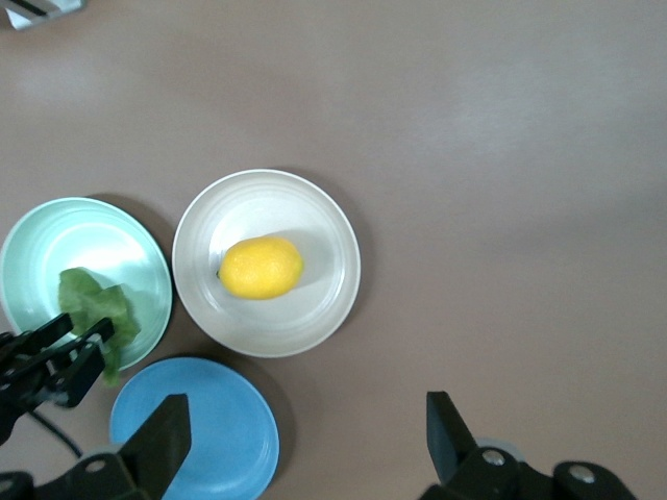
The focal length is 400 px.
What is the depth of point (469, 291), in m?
0.43
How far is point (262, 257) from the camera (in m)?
0.38
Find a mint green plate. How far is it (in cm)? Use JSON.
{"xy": [66, 233], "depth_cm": 45.9}
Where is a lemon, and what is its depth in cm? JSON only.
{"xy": [263, 266], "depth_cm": 38.2}
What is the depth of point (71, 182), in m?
0.46
